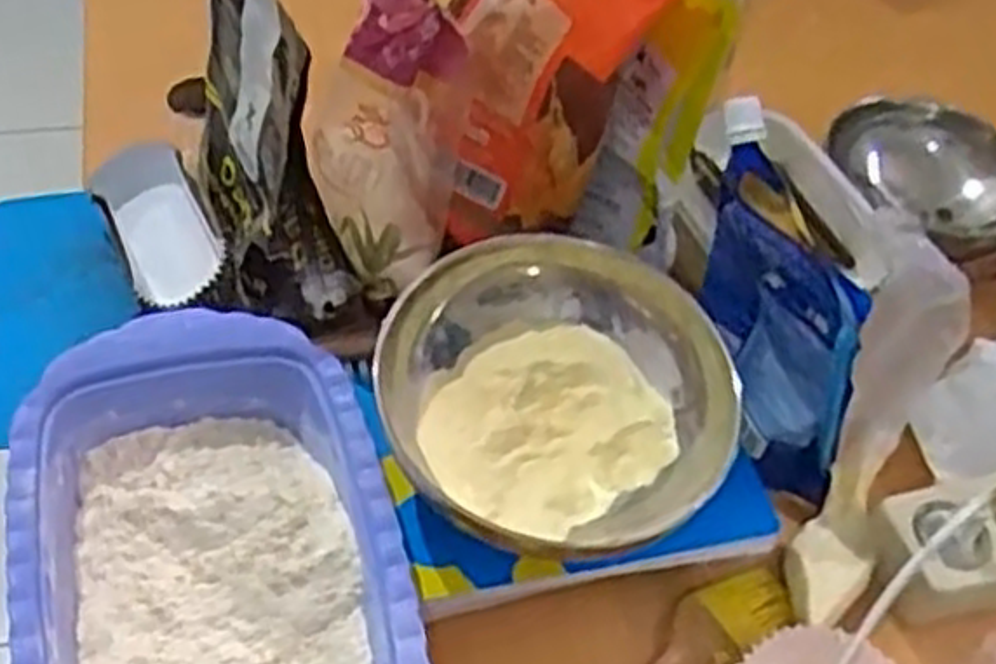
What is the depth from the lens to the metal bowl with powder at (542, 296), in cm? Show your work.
Edges: (374, 395), (741, 395)
Physical size across the line of sight ≈ 18.3 cm
Apparent size = 741 − 374 = 367 px
Focal length ≈ 1130 px
Distance from the camera = focal length × physical size ÷ apparent size = 1130 × 18.3 ÷ 367 = 56.3 cm
